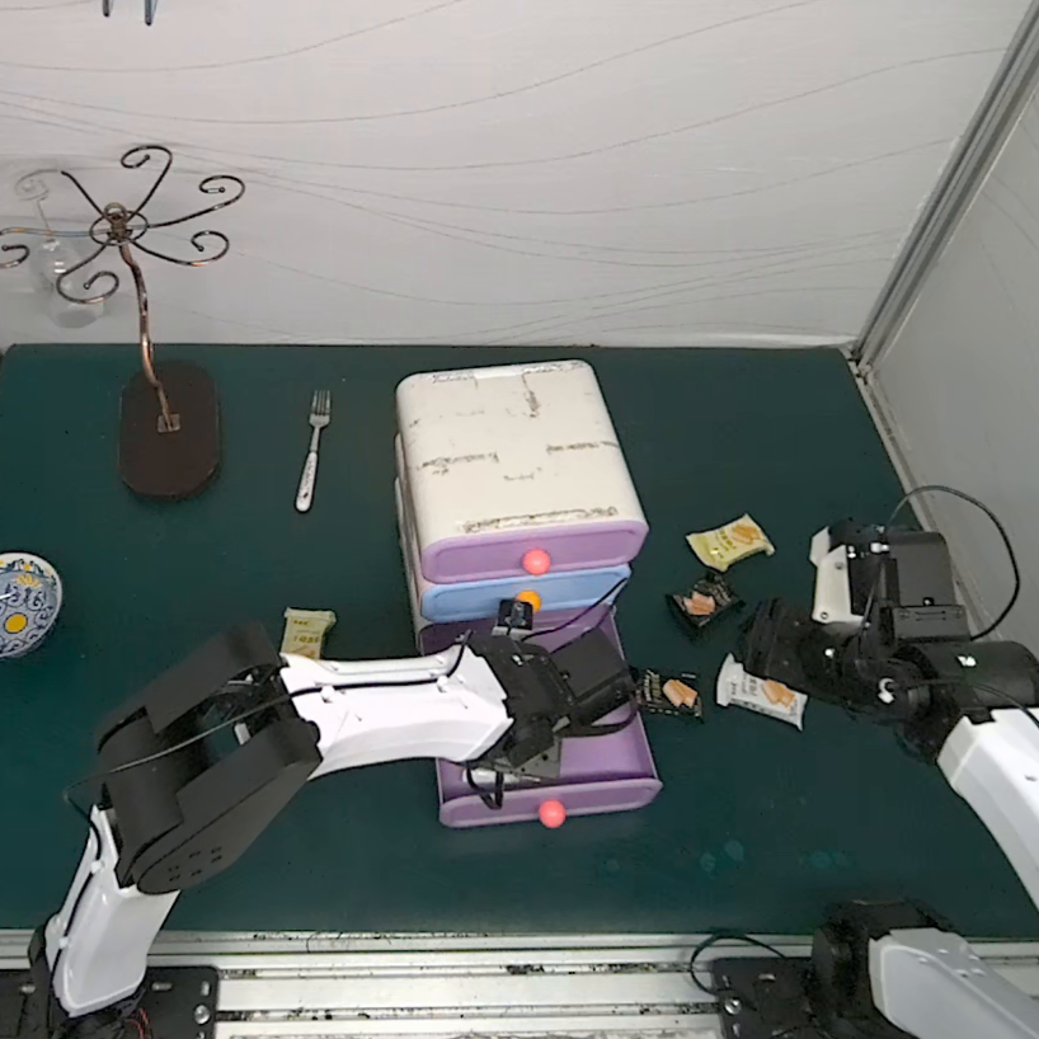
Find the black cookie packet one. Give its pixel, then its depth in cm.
(691, 612), 98.0 cm
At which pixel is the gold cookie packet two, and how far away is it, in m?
(722, 548), 1.029 m
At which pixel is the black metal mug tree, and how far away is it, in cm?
(168, 423), 113.2 cm
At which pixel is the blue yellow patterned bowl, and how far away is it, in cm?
(1, 605), 97.6 cm
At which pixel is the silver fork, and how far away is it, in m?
(319, 412), 1.171 m
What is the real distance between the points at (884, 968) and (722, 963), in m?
0.17
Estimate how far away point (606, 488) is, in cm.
83.4
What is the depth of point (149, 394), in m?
1.08
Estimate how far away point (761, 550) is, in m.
1.03
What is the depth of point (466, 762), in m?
0.62
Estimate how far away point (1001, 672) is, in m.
0.56
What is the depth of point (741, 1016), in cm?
74.7
